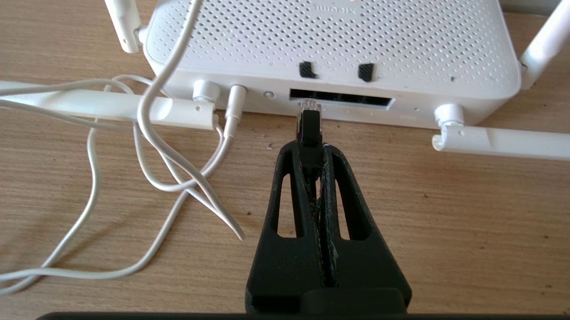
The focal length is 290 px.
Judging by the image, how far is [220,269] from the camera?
0.137 metres

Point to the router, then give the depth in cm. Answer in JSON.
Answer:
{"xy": [338, 45], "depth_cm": 14.6}

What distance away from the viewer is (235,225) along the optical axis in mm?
124

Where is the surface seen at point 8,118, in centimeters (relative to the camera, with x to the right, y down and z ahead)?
(-16.3, -2.7, 16.7)

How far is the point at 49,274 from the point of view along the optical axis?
13.2cm

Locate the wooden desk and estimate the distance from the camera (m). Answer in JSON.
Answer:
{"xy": [468, 213], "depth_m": 0.157}

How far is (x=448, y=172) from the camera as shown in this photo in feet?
0.538

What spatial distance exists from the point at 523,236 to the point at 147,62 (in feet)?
0.795

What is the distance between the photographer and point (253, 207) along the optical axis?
0.491 ft

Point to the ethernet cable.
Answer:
[309, 126]

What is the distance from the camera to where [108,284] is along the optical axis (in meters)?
0.133

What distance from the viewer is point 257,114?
0.172 meters

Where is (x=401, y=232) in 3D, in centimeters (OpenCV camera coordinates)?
(6.1, 3.6, 15.2)

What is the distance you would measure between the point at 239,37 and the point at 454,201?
146mm

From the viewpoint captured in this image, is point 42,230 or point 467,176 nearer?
point 42,230

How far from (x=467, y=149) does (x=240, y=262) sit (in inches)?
4.93

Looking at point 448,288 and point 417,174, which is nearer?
point 448,288

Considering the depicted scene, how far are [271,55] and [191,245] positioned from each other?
0.102 m

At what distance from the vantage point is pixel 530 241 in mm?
152
